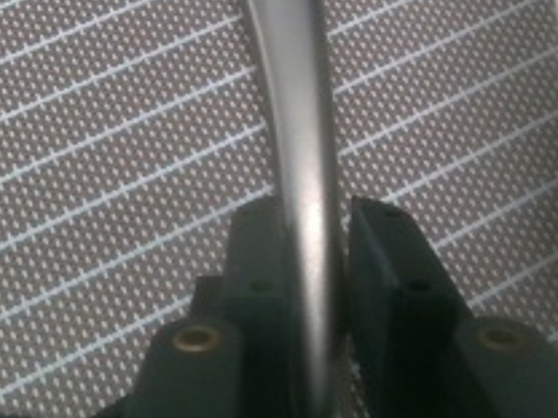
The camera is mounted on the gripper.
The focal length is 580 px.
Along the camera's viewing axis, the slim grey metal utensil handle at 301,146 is 10.0 centimeters out.
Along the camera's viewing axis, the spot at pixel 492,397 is 6.0 centimeters out.
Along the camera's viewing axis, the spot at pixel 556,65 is 12.6 centimeters out.
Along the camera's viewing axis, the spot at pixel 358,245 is 9.0 centimeters out.
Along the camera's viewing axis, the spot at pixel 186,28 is 12.3 centimeters out.
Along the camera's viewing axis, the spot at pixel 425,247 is 8.3 centimeters out.
